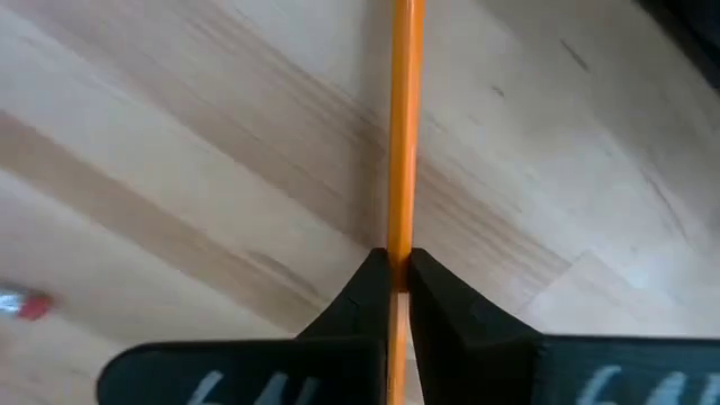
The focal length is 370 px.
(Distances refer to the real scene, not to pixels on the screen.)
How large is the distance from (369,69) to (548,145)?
56 mm

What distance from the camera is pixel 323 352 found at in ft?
0.11

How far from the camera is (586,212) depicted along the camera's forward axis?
114mm

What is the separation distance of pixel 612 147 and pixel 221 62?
4.42 inches

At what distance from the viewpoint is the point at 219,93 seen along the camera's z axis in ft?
0.32

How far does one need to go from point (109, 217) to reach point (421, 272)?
0.10 m

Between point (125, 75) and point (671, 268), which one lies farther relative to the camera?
point (671, 268)

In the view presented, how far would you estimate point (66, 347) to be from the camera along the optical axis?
0.425 ft

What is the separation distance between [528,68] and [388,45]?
0.124ft

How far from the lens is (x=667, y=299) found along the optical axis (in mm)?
128

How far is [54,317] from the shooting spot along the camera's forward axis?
0.12 metres

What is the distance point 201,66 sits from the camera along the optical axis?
0.312 feet

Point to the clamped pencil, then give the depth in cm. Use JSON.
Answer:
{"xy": [402, 124], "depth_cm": 9.4}

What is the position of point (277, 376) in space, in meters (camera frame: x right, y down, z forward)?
(-0.009, 0.017, 0.035)

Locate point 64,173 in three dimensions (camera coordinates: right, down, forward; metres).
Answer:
(-0.087, -0.009, 0.105)

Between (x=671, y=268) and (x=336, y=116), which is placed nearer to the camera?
(x=336, y=116)

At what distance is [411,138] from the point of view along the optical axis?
3.75 inches
